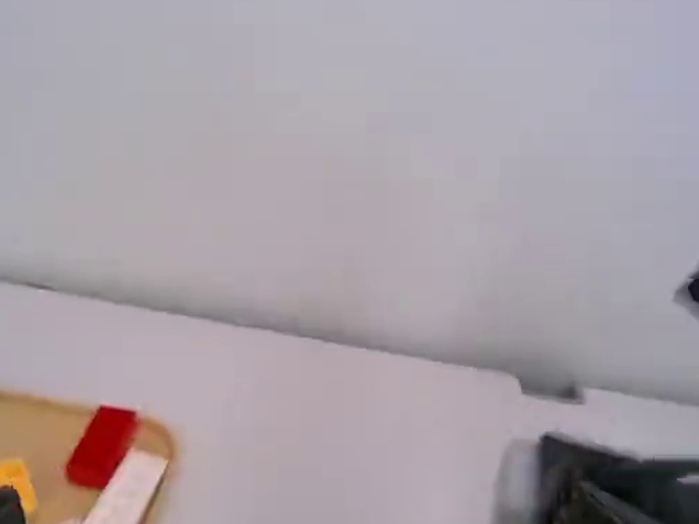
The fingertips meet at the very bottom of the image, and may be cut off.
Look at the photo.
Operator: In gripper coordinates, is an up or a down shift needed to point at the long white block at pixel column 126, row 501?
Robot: The gripper should go down.
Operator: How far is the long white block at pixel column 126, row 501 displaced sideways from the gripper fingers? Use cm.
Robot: Estimate: 11.6 centimetres to the left.
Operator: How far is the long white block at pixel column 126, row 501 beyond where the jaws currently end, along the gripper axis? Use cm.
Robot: 21.6 centimetres forward.
